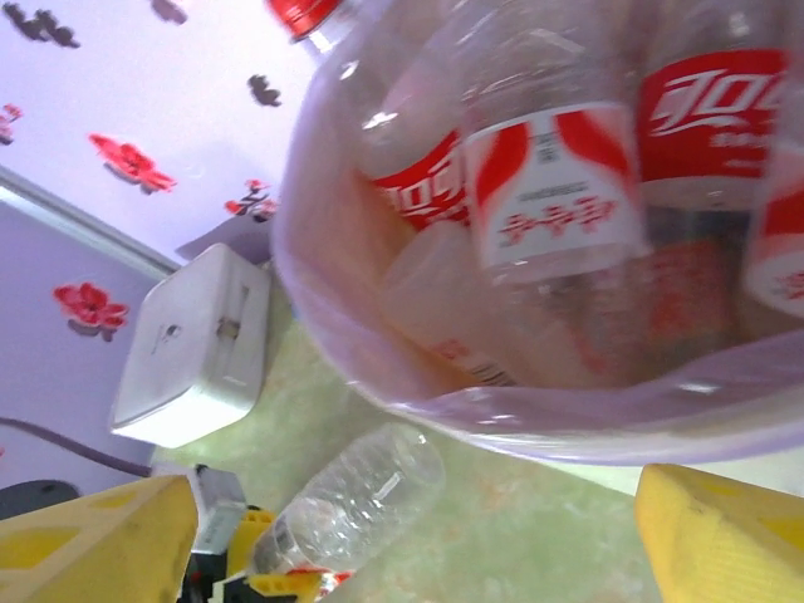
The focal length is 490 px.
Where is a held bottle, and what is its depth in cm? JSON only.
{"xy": [358, 496], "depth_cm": 34.8}
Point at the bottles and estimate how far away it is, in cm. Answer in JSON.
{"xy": [553, 189], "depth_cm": 16.0}
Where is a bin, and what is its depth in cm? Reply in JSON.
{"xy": [528, 421], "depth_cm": 10.6}
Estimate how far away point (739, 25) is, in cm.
18.4
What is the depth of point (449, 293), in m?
0.211
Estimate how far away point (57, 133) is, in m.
0.643
